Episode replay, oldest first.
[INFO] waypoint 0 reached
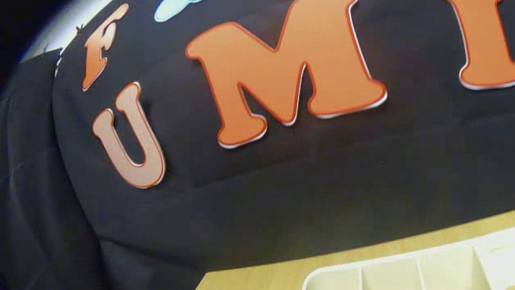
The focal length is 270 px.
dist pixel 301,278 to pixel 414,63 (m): 0.616
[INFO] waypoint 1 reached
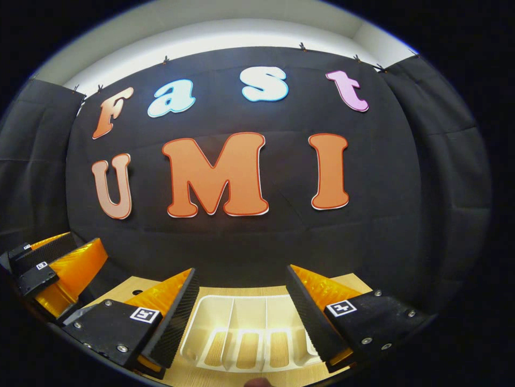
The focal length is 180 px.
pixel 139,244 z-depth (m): 0.604
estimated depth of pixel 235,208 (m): 0.593
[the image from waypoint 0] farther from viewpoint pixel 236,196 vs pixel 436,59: pixel 236,196
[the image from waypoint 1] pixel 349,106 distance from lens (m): 0.562
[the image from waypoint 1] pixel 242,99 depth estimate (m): 0.547
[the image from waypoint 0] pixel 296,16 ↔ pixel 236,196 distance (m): 0.484
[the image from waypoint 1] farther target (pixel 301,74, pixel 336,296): pixel 301,74
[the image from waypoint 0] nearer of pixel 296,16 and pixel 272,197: pixel 296,16
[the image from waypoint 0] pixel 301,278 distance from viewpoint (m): 0.574
